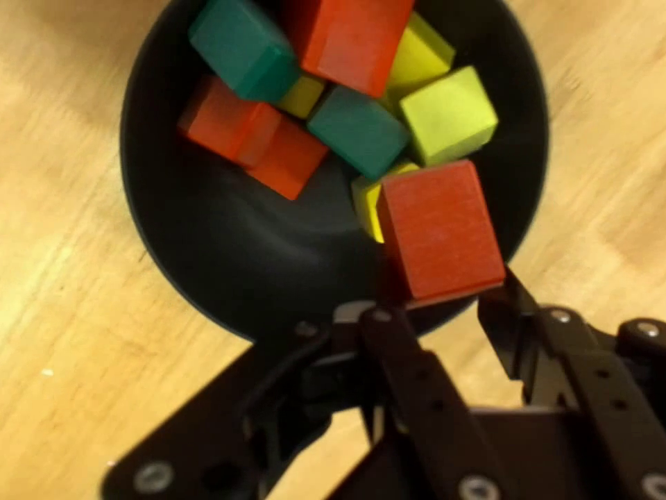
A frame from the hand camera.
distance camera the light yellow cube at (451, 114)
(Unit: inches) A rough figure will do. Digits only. 9
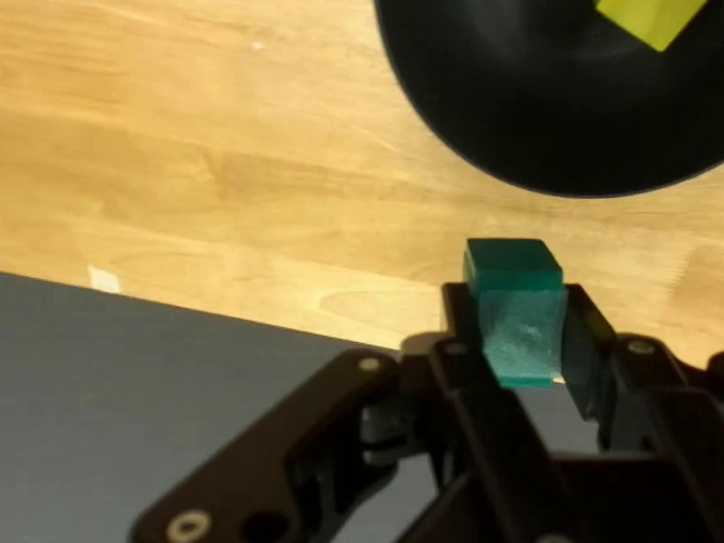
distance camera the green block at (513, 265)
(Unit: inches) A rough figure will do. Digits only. 6
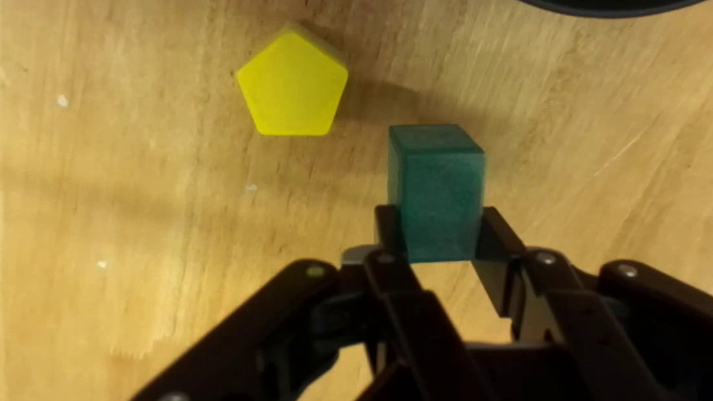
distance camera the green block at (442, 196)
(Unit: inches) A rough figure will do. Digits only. 6
